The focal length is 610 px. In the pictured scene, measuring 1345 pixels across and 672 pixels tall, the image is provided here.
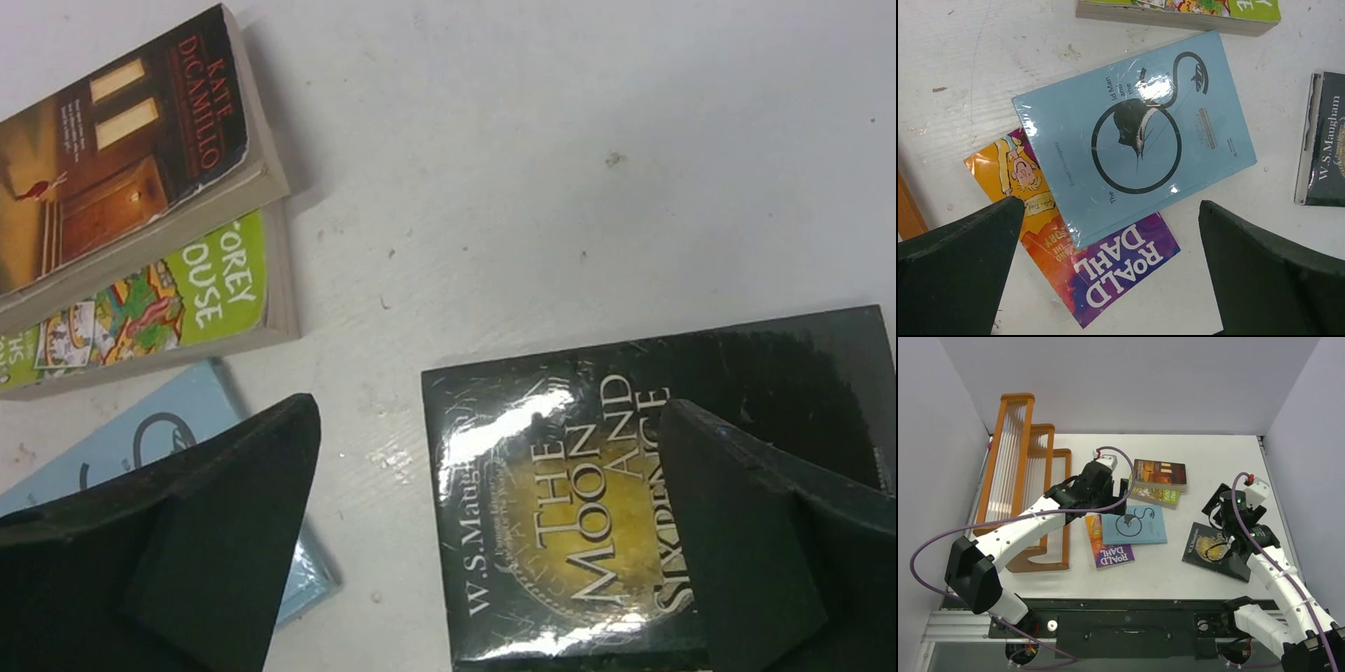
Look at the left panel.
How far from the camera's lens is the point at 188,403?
35.7cm

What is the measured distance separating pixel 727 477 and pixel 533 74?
28.6 cm

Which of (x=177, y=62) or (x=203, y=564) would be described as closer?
(x=203, y=564)

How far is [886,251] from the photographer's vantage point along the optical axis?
0.885ft

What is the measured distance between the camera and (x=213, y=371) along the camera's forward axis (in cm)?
35.8

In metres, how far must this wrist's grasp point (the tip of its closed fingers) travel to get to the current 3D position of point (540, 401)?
0.149

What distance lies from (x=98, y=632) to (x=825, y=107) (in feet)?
1.133

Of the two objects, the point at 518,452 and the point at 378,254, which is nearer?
the point at 518,452

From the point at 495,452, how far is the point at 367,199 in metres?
0.162

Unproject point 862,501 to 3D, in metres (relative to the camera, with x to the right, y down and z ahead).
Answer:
(0.058, 0.023, 0.079)

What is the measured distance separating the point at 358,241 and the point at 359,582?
18.7 centimetres

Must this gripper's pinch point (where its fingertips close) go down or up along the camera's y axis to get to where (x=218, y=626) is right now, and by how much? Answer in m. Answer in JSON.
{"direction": "down", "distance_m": 0.028}

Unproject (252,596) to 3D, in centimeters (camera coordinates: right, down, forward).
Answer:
(-3.5, 4.7, 11.2)

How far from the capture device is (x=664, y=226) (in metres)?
0.302

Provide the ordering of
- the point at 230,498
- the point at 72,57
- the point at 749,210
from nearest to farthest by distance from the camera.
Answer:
the point at 230,498
the point at 749,210
the point at 72,57

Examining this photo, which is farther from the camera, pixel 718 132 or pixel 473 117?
pixel 473 117

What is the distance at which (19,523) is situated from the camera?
0.077 m

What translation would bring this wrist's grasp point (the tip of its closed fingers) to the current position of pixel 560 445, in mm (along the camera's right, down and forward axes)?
(44, 34, 137)

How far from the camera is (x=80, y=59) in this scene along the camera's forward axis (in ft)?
1.406

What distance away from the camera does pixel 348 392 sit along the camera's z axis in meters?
0.343

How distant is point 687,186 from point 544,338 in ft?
0.349

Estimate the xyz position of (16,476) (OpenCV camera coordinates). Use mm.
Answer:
(-270, 89, 402)

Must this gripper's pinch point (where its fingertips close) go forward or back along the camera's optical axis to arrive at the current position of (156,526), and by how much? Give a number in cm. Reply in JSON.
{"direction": "back", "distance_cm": 6.8}

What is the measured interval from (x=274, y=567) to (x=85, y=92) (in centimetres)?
37.0

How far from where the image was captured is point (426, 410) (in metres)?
0.312

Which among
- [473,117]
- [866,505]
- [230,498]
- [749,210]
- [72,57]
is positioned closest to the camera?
[866,505]

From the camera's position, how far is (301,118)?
0.373m
